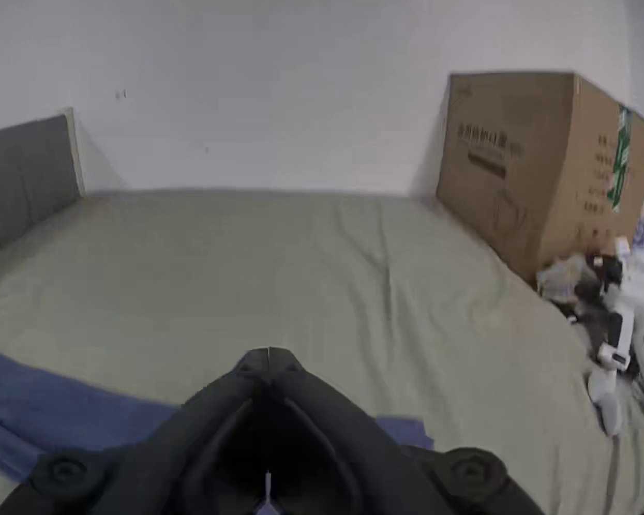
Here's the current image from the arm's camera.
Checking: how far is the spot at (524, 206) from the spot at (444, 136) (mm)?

around 509 mm

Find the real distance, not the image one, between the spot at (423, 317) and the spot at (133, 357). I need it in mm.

around 468 mm

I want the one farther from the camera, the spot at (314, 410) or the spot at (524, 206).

the spot at (524, 206)

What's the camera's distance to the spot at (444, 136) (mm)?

around 1024 mm

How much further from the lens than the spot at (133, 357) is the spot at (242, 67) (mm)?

around 485 mm

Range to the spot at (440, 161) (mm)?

around 1073 mm

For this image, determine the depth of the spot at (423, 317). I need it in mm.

around 498 mm

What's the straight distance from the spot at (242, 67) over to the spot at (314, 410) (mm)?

around 1051 mm

